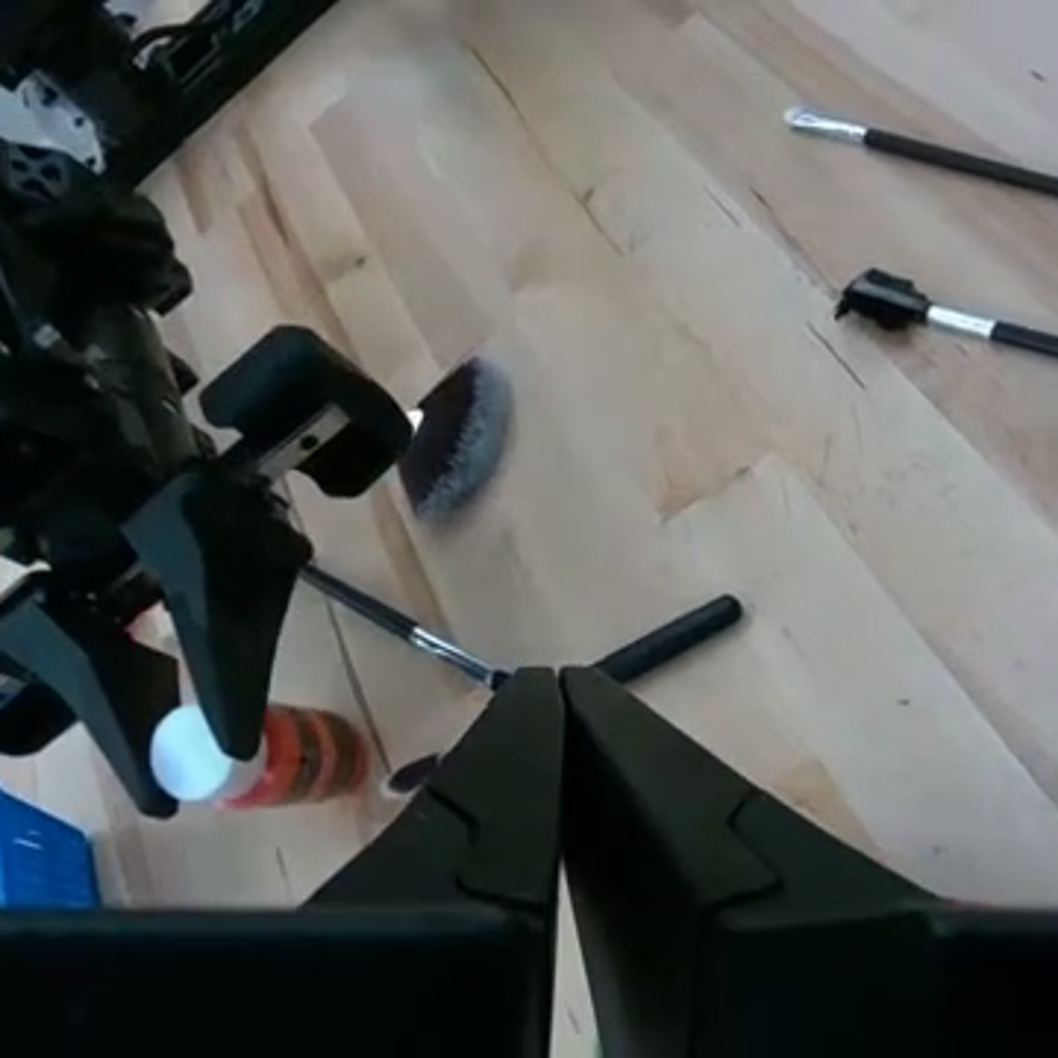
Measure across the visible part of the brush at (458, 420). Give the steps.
Actual span ≈ 6.7 cm
Edge pixels: (436, 520), (472, 360)
Span in the image = √((472 − 436)² + (520 − 360)²) = 164 px
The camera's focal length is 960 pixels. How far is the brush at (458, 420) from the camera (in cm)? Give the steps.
Distance = focal length × actual span ÷ span in the image = 960 × 6.7 ÷ 164 = 39.2 cm
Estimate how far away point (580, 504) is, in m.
0.349
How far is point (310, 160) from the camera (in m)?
0.518
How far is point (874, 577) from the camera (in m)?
0.286
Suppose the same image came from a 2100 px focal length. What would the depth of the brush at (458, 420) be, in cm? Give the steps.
Distance = focal length × actual span ÷ span in the image = 2100 × 6.7 ÷ 164 = 85.8 cm
